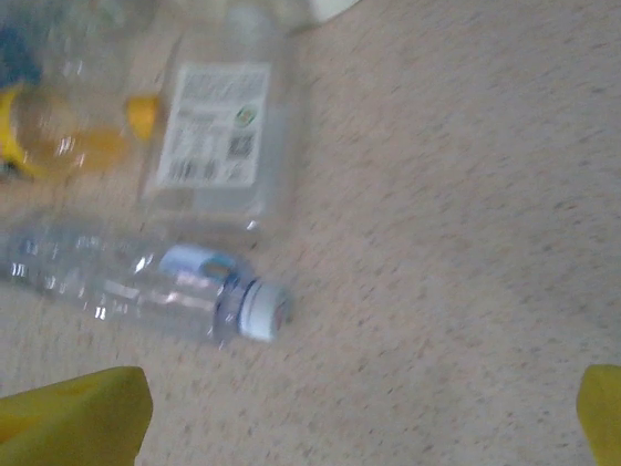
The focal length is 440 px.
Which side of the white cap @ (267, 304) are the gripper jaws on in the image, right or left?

right

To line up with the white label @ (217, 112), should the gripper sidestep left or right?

left

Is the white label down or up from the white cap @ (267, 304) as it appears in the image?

up

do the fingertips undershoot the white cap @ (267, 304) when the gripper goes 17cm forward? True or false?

false

